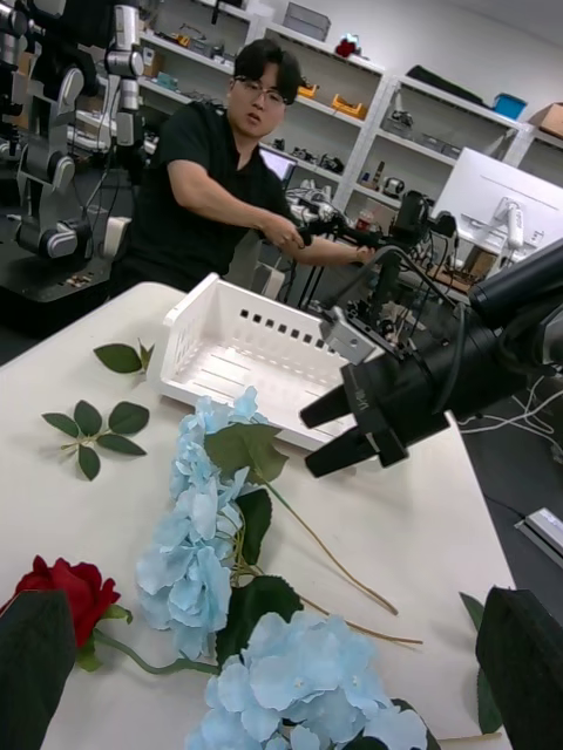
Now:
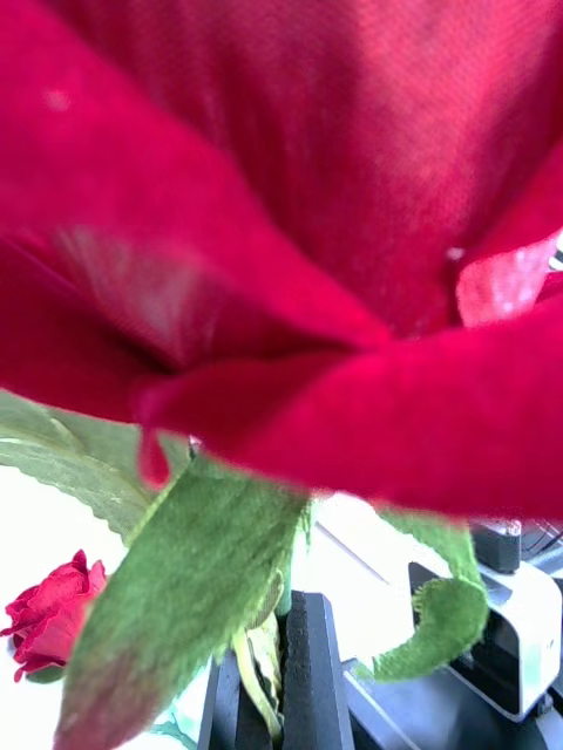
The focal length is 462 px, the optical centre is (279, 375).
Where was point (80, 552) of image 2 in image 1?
[37, 559]
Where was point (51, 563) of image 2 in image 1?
[16, 574]
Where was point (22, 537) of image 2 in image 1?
out of view
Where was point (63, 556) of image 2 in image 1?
[26, 563]
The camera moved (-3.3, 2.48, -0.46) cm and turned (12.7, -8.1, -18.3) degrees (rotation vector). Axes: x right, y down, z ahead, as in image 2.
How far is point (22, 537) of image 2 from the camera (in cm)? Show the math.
In image 1: out of view, so can't triangulate
Depth by eye ≈ 38.3 cm
